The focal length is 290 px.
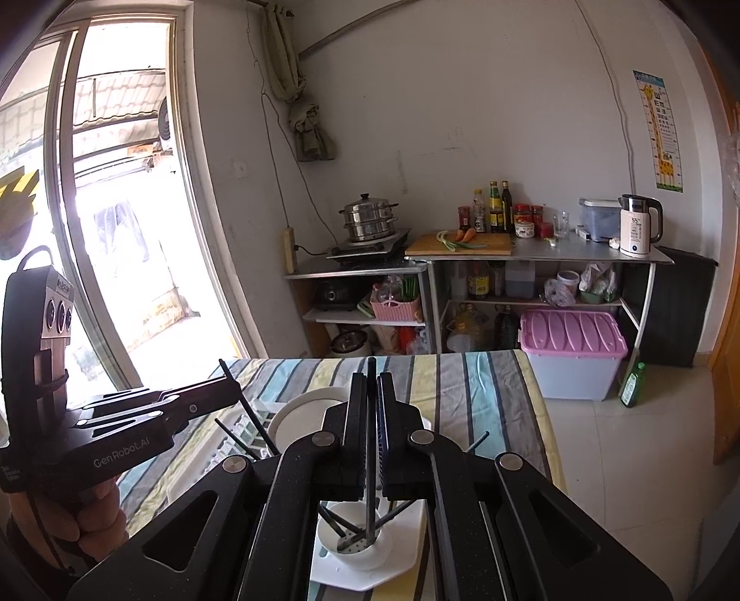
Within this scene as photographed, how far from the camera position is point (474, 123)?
1141 mm

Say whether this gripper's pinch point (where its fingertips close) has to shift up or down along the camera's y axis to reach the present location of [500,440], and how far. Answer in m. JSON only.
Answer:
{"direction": "down", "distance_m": 0.149}

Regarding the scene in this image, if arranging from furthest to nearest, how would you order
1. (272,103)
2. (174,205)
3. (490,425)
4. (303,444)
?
(174,205), (272,103), (490,425), (303,444)

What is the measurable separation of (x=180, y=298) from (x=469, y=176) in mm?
3710

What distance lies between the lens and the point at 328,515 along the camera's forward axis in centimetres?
23.2

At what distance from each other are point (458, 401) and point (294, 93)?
1689 mm

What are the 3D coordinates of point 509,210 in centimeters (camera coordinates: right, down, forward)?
(70.3, -49.6, 122.9)

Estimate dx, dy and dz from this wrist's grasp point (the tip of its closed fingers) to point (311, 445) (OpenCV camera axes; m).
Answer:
(-0.017, 0.003, -0.054)

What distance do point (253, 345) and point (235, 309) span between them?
212 mm

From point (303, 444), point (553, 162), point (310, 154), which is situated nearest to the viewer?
point (303, 444)

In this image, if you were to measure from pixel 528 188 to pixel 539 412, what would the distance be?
4.062 ft

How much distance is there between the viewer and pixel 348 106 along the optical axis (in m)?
1.33

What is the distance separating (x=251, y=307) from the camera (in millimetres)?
1263

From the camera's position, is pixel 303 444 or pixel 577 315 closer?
pixel 303 444

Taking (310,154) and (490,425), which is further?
(310,154)

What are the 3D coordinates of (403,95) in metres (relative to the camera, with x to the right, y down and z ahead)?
(0.195, -1.156, 1.208)

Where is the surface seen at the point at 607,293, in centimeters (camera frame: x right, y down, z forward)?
(120.2, -8.4, 105.5)

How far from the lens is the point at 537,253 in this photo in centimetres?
94.8

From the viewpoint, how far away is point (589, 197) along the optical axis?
3.354 ft

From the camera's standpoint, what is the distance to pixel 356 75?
122.0cm

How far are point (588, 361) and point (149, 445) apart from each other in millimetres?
1342

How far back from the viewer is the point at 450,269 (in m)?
1.40

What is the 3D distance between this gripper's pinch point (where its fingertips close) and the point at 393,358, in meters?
0.46

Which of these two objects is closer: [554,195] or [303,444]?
[303,444]

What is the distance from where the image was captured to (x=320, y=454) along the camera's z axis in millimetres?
72

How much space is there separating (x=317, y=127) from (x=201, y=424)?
1.60 m

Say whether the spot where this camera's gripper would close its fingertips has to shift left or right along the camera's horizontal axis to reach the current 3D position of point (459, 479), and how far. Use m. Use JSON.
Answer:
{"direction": "right", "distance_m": 0.022}
